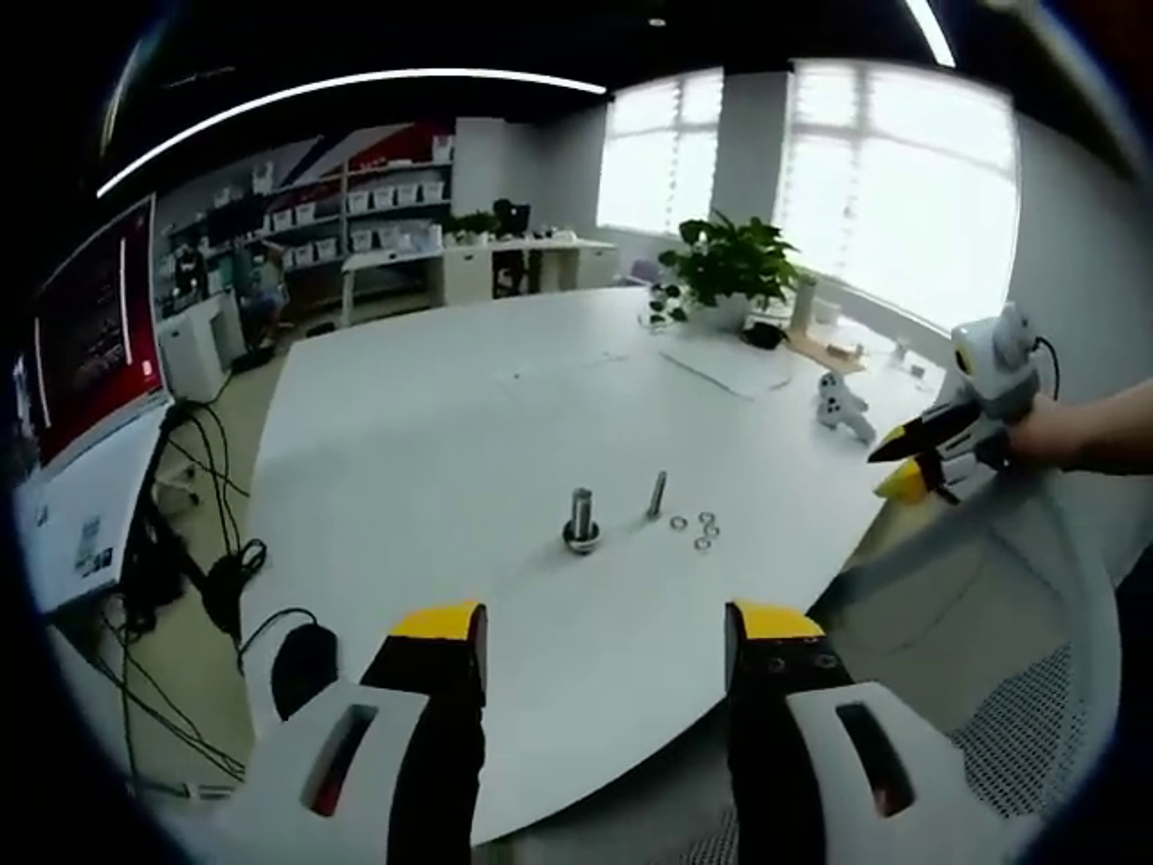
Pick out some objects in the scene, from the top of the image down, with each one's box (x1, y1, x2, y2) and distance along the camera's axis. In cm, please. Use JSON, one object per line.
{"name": "white storage bin", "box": [432, 135, 454, 162], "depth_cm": 392.8}
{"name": "white storage bin", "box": [422, 180, 445, 202], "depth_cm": 416.0}
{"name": "white storage bin", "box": [348, 191, 369, 214], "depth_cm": 368.5}
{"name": "green potted plant", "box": [650, 213, 813, 332], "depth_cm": 94.0}
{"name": "white storage bin", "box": [351, 229, 373, 252], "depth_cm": 398.0}
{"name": "white storage bin", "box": [315, 238, 337, 261], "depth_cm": 371.8}
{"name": "white storage bin", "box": [294, 243, 315, 267], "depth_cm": 357.6}
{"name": "white game controller", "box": [816, 371, 876, 445], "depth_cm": 62.3}

